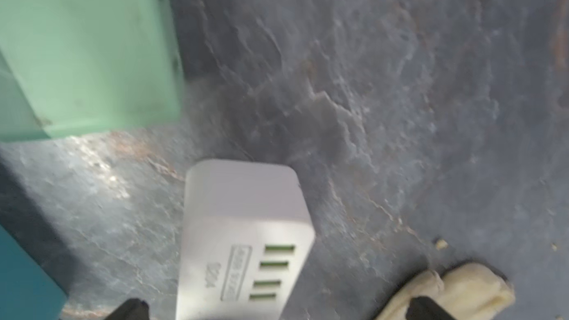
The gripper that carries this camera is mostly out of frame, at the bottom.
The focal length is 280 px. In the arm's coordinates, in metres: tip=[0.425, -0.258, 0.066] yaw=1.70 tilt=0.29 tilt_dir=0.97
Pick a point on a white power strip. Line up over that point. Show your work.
White power strip: pixel (248, 234)
Going straight down, the gripper lands at: (263, 274)
Offset right in the image ≈ -0.004 m
Offset up in the image ≈ 0.022 m
Image right, in the arm's axes = (cos(yaw), sin(yaw)) = (cos(1.70), sin(1.70)) = (-0.129, 0.992)
Image up, in the arm's axes = (-sin(yaw), cos(yaw)) = (-0.992, -0.129)
Move = offset right * image right + offset up * image up = -0.004 * (-0.129, 0.992) + 0.022 * (-0.992, -0.129) = (-0.021, -0.007) m
Goal = tip + move = (0.425, -0.258) + (-0.021, -0.007) = (0.404, -0.265) m
Distance to move = sqrt((-0.021)^2 + (-0.007)^2) = 0.022 m
Lined up to begin with (within 0.02 m)? 0.022 >= 0.02, so no
